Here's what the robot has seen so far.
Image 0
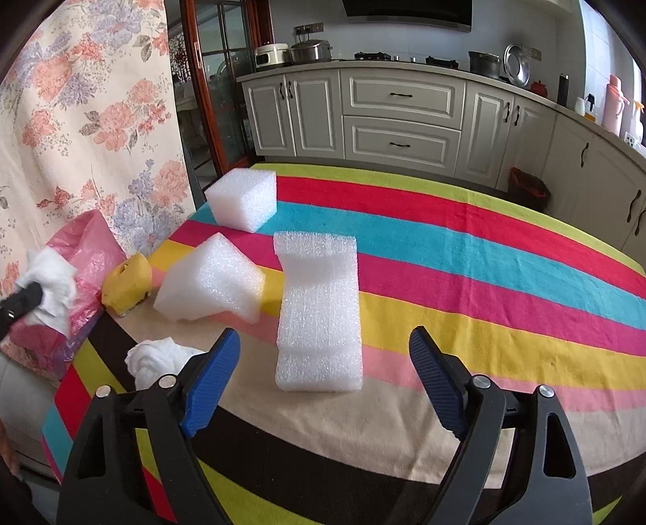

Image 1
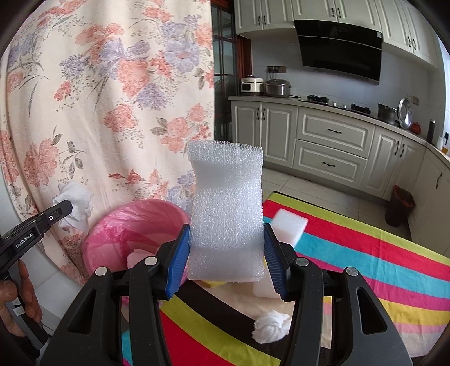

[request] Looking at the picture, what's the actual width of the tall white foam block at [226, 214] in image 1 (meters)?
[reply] 0.048 metres or so.
